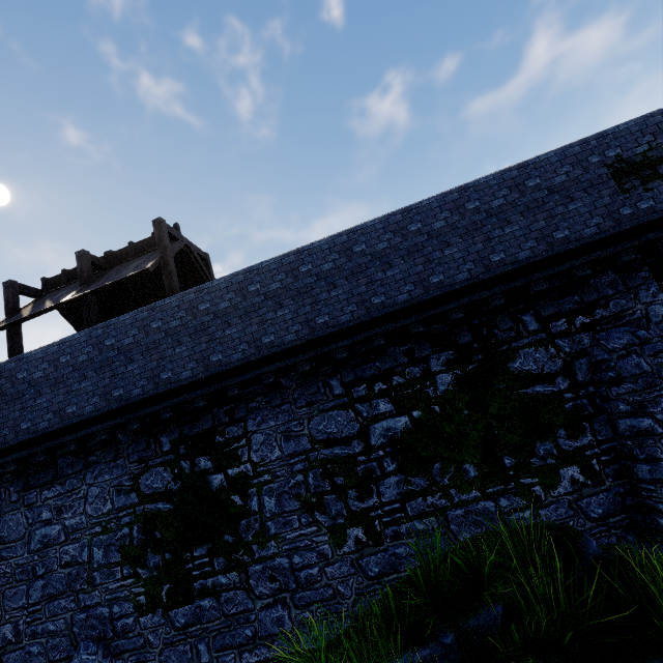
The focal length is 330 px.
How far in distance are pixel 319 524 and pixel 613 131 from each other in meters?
11.9

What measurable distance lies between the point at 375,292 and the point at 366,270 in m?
0.64

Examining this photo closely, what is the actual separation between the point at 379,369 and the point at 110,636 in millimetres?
9624

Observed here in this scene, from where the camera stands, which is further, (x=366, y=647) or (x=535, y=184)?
(x=535, y=184)

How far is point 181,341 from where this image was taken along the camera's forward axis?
29.7ft

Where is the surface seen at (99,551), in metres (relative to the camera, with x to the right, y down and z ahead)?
(-6.19, 5.89, 8.87)

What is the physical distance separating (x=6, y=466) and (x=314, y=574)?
922 centimetres

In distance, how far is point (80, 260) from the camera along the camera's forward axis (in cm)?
1130

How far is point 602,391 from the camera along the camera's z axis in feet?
24.2

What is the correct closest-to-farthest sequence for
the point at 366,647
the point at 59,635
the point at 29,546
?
the point at 366,647, the point at 59,635, the point at 29,546

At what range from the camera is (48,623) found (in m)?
8.76

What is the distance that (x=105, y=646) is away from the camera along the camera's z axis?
27.4 ft

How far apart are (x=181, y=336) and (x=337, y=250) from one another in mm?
4835

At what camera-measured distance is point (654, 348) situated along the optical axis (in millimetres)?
6957

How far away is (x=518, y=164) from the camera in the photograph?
8.31 metres

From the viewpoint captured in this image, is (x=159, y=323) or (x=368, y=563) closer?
(x=368, y=563)

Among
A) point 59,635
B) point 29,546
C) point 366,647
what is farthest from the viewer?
point 29,546

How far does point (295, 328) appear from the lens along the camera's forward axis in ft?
28.0

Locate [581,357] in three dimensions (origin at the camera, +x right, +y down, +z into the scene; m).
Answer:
(5.81, 0.61, 7.70)

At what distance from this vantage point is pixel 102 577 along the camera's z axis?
8727 mm

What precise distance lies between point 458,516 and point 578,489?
2.63 metres

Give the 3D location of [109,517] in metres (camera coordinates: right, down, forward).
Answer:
(-6.03, 5.05, 9.00)

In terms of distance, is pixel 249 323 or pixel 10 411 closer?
pixel 249 323
